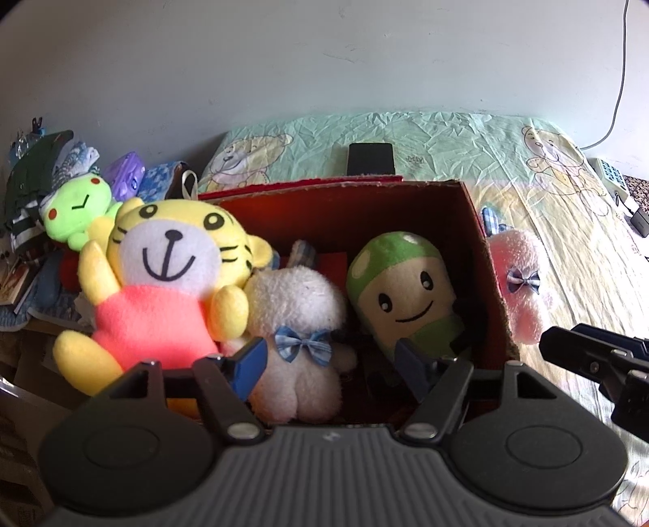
How far does point (291, 342) lie from the point of view of this shot? [millimetres]
Answer:
Approximately 204 mm.
Depth to point (217, 200), please. [millimetres]
Answer:
Approximately 252 mm.
So how far away from us is point (147, 294) in this picture? [millimetres]
Answer:
Approximately 174 mm.
Give the depth of point (290, 123) relative to the camera. [millimetres]
Answer:
Approximately 558 mm.
From the camera's viewpoint, is point (537, 213) closer in than point (88, 247)? (Y/N)
Answer:
N.
I need to know: is point (327, 367) over 120 mm from the camera? (Y/N)
Answer:
Y.
